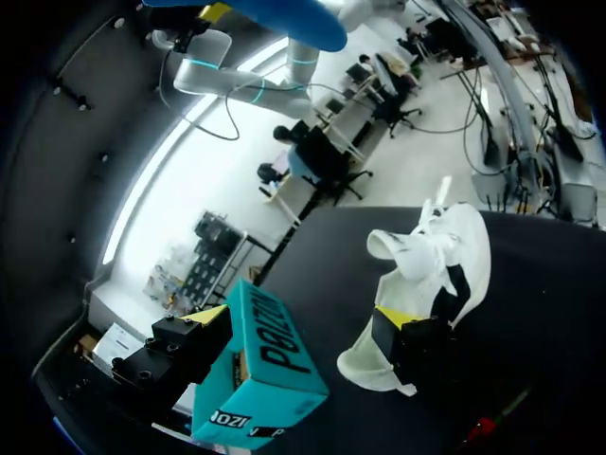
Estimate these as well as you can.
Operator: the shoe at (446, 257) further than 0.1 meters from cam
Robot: Yes.
